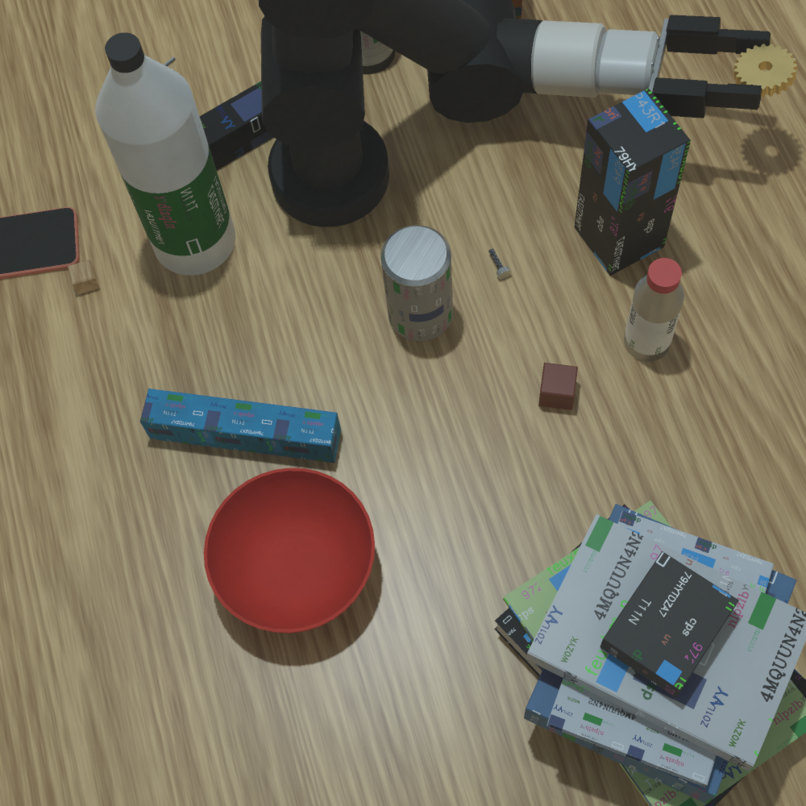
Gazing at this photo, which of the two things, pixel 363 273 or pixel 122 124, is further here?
pixel 363 273

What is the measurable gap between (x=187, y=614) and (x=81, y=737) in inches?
5.62

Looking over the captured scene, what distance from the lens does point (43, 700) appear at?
3.959ft

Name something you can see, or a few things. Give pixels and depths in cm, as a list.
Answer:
- bottle (164,159): 119.5 cm
- cube (558,386): 127.2 cm

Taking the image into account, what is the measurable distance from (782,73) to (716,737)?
639 mm

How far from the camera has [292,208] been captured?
138.1 centimetres

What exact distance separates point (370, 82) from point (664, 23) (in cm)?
32.9

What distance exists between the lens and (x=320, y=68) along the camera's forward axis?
1.198m

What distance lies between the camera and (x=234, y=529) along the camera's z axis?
123.5cm

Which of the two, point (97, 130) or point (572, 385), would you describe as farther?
point (97, 130)

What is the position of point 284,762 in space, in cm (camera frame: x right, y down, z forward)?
(-10.5, 31.8, 117.3)

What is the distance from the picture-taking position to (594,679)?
1.068 metres

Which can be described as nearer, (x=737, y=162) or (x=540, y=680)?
(x=540, y=680)

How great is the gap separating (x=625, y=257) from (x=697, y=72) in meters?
0.265

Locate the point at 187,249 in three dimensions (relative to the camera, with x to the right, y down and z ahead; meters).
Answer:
(-0.217, -0.155, 1.334)

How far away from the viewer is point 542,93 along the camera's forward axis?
1356mm

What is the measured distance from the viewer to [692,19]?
4.345 feet

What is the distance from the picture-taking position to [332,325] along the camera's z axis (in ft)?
4.426
